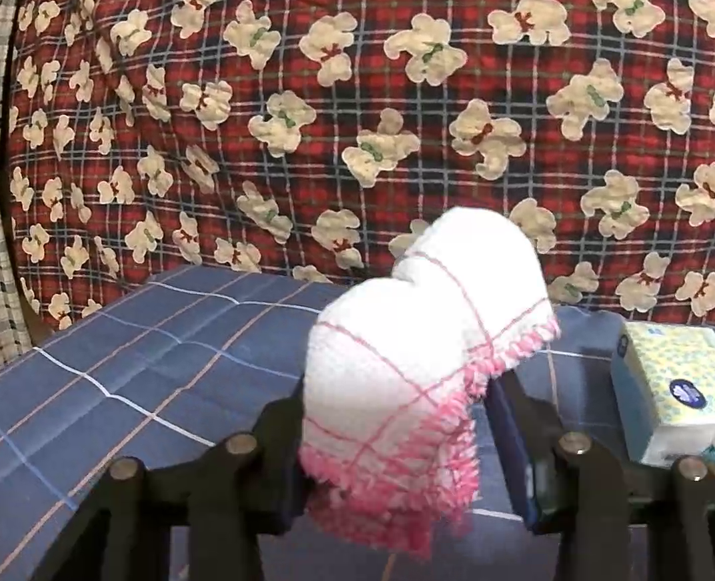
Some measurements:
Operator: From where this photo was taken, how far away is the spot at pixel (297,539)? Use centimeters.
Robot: 17.3
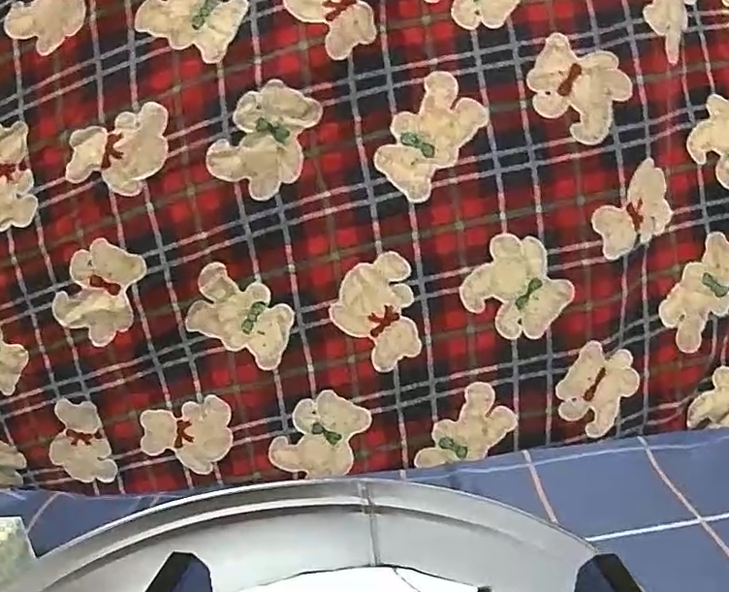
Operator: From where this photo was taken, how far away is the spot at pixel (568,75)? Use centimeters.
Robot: 35.7
